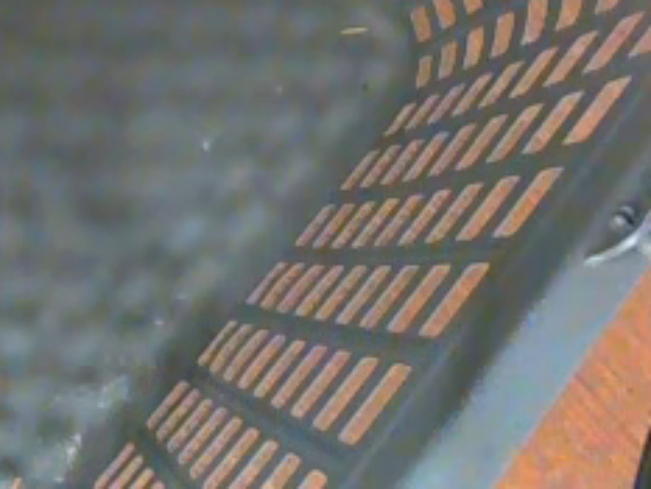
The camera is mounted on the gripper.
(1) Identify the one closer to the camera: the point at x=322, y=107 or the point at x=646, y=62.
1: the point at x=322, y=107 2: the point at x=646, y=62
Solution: 2: the point at x=646, y=62
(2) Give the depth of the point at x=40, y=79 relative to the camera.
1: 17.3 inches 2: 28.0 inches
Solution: 1: 17.3 inches
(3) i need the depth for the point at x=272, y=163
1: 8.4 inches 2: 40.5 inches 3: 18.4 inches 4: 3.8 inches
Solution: 3: 18.4 inches
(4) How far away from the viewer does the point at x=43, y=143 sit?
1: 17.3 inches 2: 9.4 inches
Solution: 1: 17.3 inches
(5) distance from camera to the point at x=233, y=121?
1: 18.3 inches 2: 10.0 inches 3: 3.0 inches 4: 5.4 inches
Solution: 1: 18.3 inches
